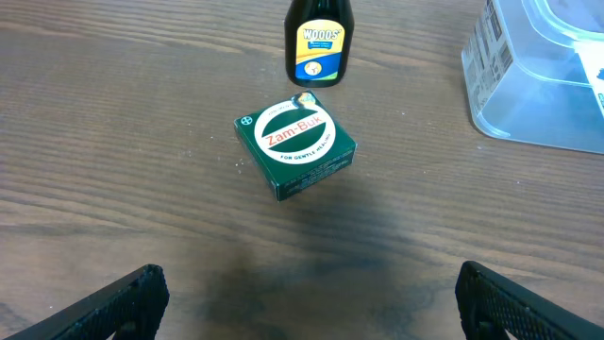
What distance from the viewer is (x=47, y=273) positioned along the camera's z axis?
0.18 meters

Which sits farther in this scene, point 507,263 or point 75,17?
point 75,17

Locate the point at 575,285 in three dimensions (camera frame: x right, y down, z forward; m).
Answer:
(0.170, 0.072, 0.190)

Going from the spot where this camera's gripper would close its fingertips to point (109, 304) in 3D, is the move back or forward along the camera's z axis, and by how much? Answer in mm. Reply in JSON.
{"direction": "back", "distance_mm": 25}

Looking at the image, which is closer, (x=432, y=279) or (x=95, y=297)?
(x=95, y=297)

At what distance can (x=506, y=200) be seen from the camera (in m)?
0.22

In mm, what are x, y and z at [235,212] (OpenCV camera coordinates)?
(-47, 29, 209)

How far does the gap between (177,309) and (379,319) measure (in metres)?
0.12

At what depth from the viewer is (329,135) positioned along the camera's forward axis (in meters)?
0.21

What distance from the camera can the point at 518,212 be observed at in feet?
0.71

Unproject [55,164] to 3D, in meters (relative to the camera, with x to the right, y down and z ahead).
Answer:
(-0.184, -0.004, 0.224)

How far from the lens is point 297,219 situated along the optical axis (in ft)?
0.68

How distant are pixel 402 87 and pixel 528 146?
0.11 meters

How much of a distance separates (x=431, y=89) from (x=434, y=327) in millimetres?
196

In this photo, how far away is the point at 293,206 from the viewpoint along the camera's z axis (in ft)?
0.70

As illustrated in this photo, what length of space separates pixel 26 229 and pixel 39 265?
0.03m

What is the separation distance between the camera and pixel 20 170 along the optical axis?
0.22 meters

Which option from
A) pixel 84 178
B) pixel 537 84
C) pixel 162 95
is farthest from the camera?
pixel 162 95

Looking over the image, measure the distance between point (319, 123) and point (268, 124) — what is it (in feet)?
0.12

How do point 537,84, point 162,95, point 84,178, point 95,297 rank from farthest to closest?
point 162,95 > point 84,178 > point 537,84 > point 95,297

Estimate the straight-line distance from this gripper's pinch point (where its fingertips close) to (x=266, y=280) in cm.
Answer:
10.0

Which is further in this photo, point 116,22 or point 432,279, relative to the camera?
point 116,22

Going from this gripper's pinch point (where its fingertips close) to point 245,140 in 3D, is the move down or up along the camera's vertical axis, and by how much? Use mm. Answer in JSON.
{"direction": "up", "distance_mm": 55}

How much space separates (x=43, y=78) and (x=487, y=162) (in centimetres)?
38.2

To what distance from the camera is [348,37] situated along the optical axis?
234 mm

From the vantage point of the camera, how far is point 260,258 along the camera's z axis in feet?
0.64

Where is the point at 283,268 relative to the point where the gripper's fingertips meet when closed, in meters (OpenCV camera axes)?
(-0.012, 0.027, 0.096)
